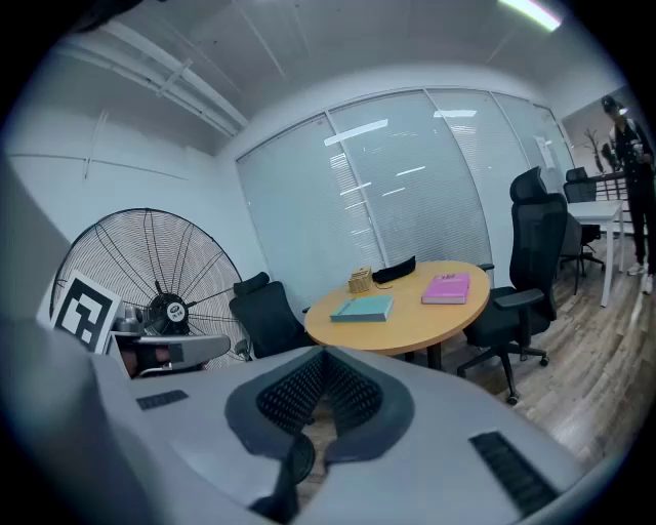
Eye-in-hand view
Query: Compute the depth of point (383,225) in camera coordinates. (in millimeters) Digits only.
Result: 1238
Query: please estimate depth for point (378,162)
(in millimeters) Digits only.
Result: 1151
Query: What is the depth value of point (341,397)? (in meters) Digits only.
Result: 0.083
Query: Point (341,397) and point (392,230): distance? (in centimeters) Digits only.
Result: 132.0
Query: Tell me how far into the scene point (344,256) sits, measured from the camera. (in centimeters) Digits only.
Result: 133.6
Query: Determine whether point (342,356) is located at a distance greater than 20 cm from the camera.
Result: no
